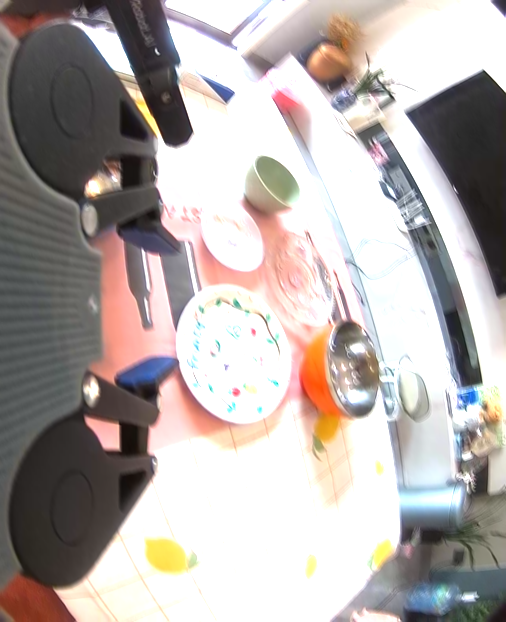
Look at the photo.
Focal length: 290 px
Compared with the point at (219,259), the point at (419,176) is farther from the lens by 105.3cm.
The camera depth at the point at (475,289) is 119.8cm.
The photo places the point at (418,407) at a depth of 106.7cm.
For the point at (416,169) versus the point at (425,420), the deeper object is the point at (416,169).
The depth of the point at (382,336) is 140.0cm.
